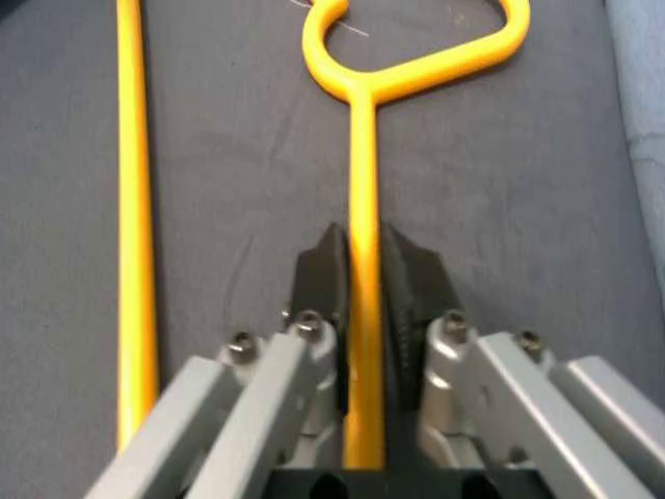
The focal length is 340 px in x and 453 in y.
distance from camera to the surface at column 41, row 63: 16.7 centimetres.
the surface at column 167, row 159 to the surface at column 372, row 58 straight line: 10.6 centimetres.
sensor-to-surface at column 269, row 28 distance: 17.5 centimetres.
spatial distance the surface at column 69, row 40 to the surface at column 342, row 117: 14.5 centimetres.
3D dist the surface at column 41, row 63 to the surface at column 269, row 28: 11.5 centimetres.
